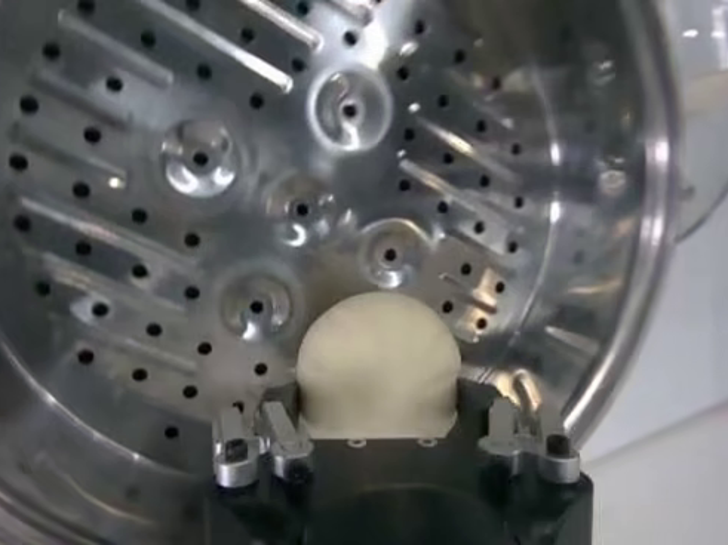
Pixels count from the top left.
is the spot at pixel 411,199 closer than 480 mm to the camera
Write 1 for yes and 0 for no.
1
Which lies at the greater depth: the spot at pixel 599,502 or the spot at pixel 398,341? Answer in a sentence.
It's the spot at pixel 599,502.
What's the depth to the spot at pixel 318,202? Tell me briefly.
Around 236 mm.
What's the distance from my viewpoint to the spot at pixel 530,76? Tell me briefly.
Depth: 247 mm.
